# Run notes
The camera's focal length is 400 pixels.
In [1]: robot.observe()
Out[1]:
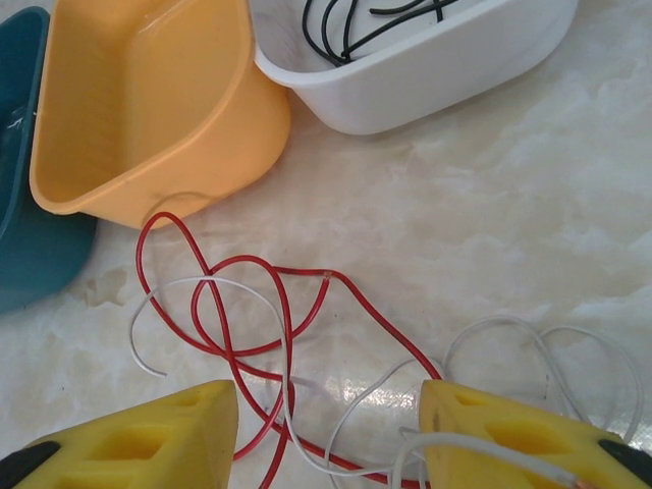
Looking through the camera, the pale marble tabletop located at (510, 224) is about 0.183m away.
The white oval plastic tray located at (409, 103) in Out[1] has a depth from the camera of 0.195m.
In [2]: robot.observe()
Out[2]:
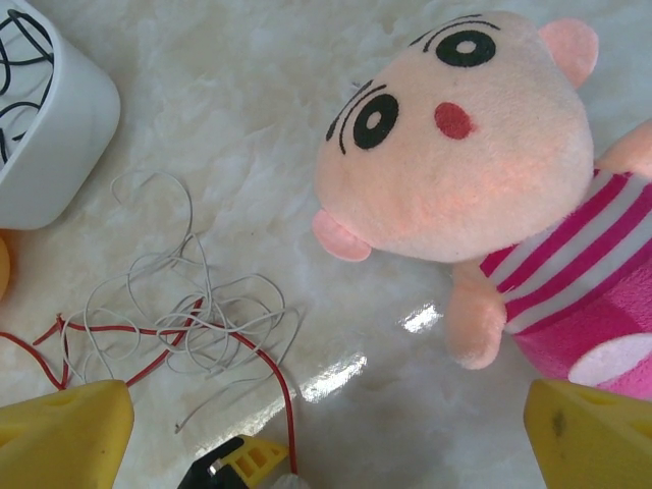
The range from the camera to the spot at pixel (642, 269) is 0.139m.
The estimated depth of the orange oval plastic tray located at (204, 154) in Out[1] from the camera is 0.197m.
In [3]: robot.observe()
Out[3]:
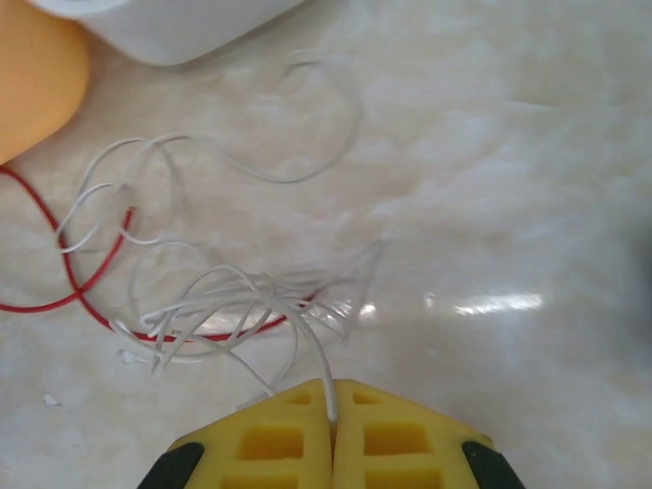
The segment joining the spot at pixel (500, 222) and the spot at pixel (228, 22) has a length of 0.161m.
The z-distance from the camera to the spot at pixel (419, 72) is 0.199m.
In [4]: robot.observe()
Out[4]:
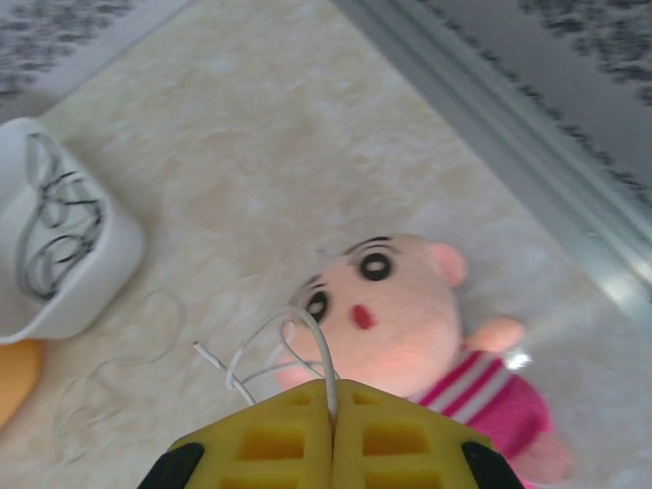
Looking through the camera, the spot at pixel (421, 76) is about 0.396m away.
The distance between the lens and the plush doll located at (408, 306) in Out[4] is 0.227m.
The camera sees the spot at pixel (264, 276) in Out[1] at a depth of 0.228m.
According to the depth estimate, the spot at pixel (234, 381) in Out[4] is 0.330m from the camera.
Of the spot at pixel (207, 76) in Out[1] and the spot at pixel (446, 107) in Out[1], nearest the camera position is the spot at pixel (446, 107) in Out[1].
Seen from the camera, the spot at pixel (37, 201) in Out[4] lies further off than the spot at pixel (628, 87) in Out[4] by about 0.201m.
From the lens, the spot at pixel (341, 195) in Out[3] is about 0.199m away.
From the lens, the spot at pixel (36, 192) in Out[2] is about 0.278m away.
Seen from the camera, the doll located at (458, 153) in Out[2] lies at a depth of 0.141m.
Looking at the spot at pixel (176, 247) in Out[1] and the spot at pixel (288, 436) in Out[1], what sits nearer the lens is the spot at pixel (288, 436) in Out[1].
